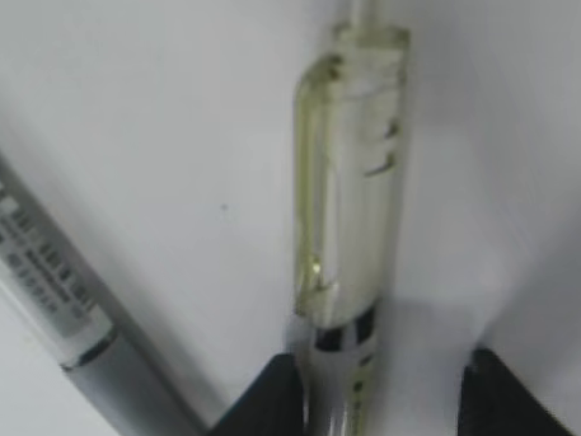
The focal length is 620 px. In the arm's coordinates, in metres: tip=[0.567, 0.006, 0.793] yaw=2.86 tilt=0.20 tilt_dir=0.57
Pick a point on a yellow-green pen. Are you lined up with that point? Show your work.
Yellow-green pen: pixel (345, 279)
Where the gripper would land: (379, 371)
Offset right in the image ≈ -0.004 m
Offset up in the image ≈ 0.029 m
Image right, in the arm's axes = (cos(yaw), sin(yaw)) = (cos(2.86), sin(2.86)) = (-0.961, 0.278)
Image up, in the arm's axes = (-sin(yaw), cos(yaw)) = (-0.278, -0.961)
Move = offset right × image right + offset up × image up = -0.004 × (-0.961, 0.278) + 0.029 × (-0.278, -0.961) = (-0.004, -0.029) m
New position = tip + move = (0.567, 0.006) + (-0.004, -0.029) = (0.563, -0.023) m
Length of the move = √((-0.004)² + (-0.029)²) = 0.029 m
Lined up (within 0.02 m)? 0.029 ≥ 0.02, so no
